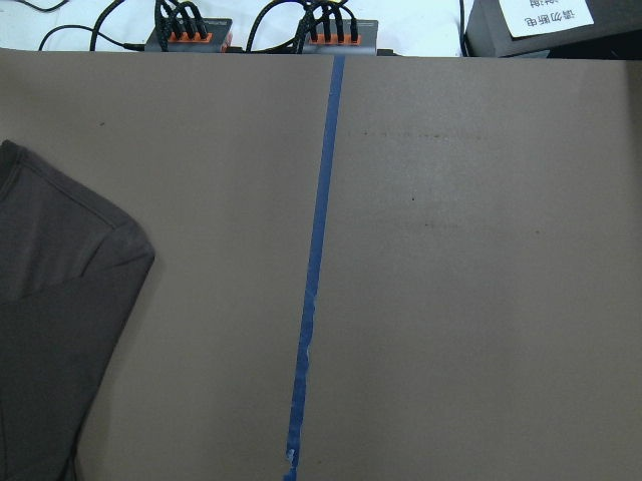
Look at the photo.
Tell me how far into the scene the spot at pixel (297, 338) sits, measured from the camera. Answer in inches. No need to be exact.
14 inches.

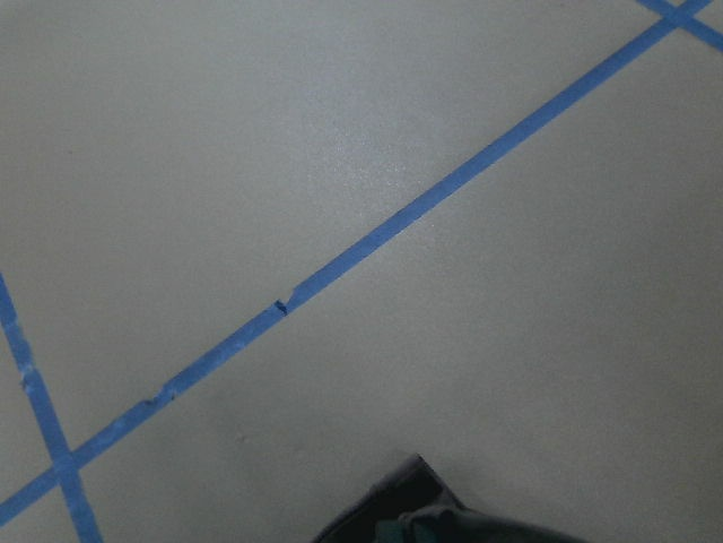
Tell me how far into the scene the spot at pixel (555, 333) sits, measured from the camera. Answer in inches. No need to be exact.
9 inches.

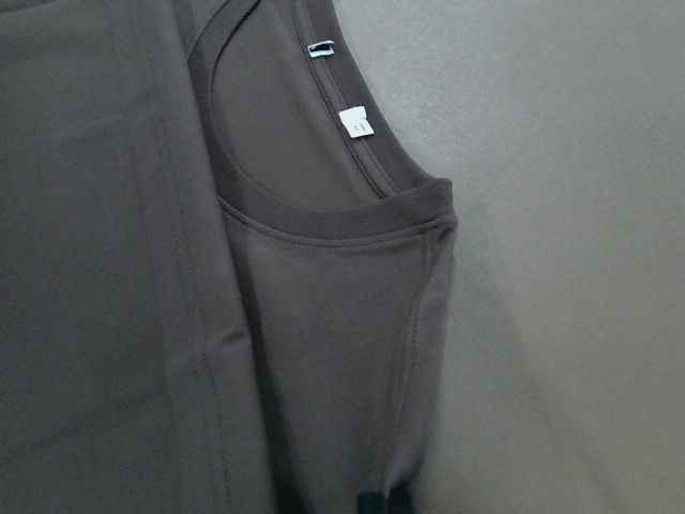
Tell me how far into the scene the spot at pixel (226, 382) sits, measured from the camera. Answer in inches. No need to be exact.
8 inches.

